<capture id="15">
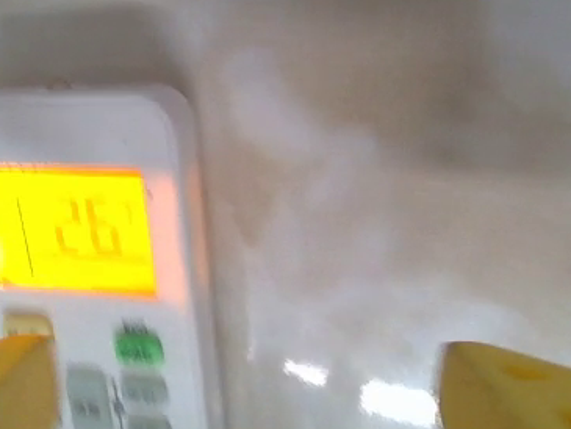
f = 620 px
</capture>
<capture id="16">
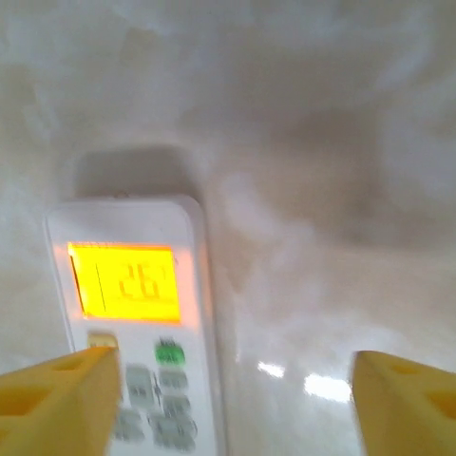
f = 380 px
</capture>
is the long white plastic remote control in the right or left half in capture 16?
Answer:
Left.
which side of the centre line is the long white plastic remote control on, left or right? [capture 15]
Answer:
Left.
